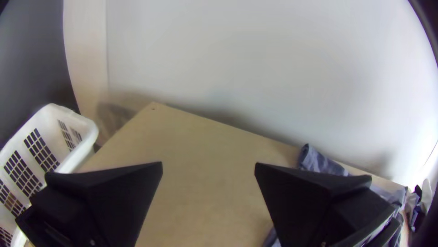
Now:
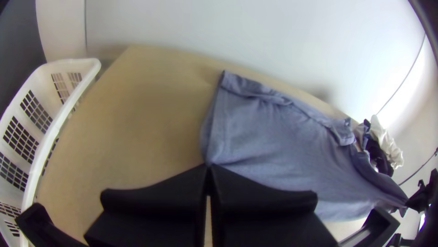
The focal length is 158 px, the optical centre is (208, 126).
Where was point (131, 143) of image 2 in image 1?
out of view
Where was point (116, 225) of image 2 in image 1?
on the gripper
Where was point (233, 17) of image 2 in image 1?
[285, 71]
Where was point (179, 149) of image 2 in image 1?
out of view
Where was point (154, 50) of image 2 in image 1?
[176, 117]
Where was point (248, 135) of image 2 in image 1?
out of view
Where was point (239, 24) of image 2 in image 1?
[293, 81]
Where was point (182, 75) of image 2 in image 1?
[212, 170]
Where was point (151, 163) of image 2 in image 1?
out of view
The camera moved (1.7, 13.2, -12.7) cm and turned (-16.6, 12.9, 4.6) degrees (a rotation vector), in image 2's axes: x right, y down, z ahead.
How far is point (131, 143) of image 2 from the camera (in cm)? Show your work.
Same point in image 1: out of view, so can't triangulate
Depth by eye ≈ 25.4 cm
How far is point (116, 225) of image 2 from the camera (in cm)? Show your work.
Same point in image 1: it moves with the camera, so can't triangulate
Depth by eye ≈ 3.7 cm
